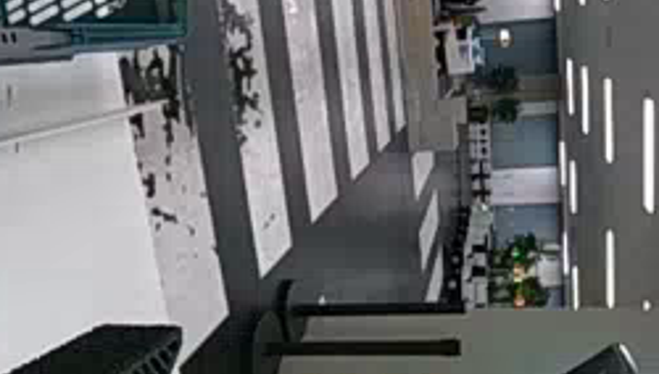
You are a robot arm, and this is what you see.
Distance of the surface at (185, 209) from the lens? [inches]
It's roughly 82.9 in from the lens.
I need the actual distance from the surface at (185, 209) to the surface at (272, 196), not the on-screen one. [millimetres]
Roughly 760 mm.
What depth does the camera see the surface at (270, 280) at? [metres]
2.776 m or so.
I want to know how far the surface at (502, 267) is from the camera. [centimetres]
1057.8 cm.
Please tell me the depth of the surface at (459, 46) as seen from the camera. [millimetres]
About 8745 mm.
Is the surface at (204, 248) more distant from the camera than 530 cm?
No.
